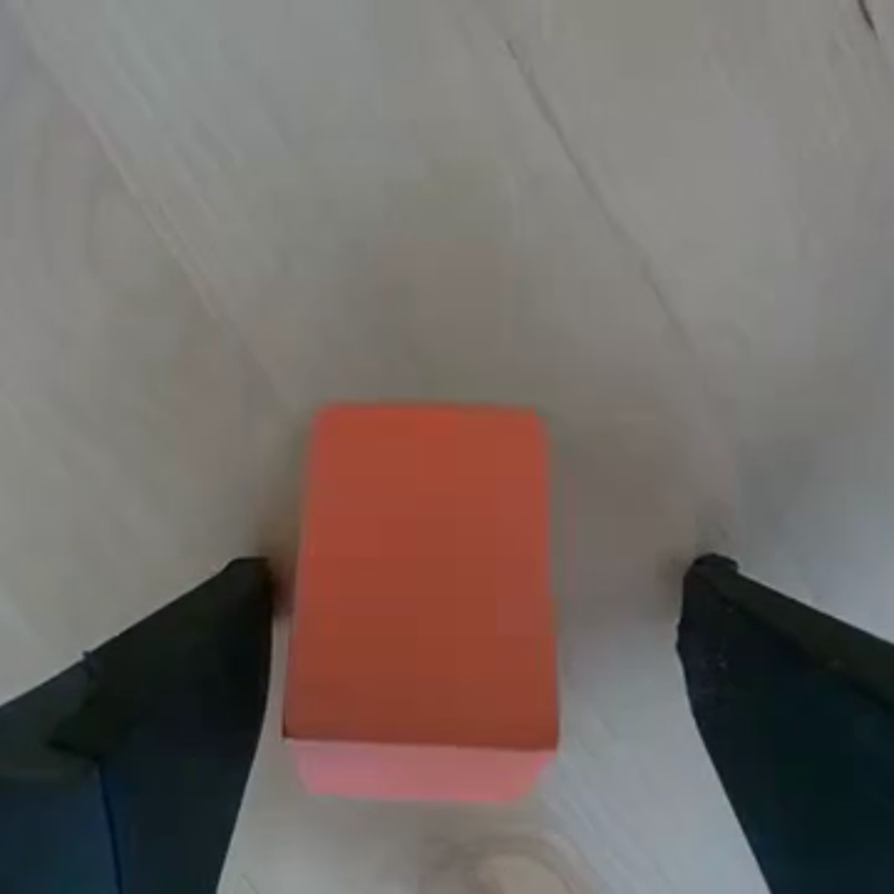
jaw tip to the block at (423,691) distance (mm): 28
